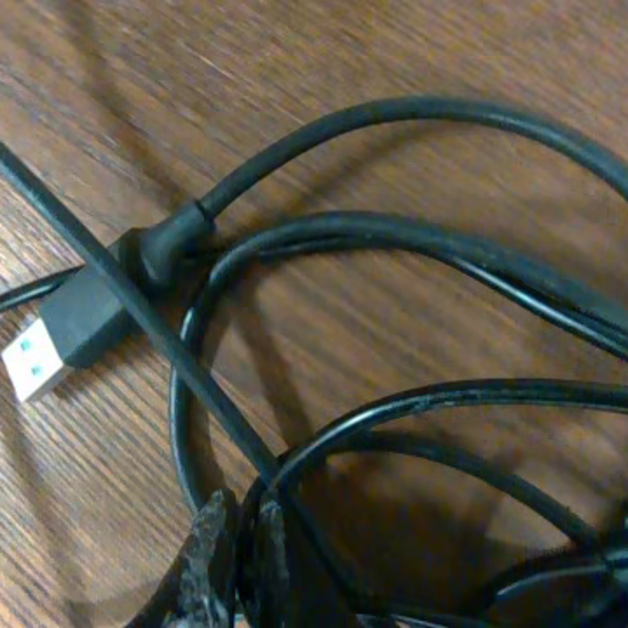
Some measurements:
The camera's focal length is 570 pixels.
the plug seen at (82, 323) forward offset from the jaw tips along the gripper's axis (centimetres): 2
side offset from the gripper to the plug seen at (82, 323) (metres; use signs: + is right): -0.03
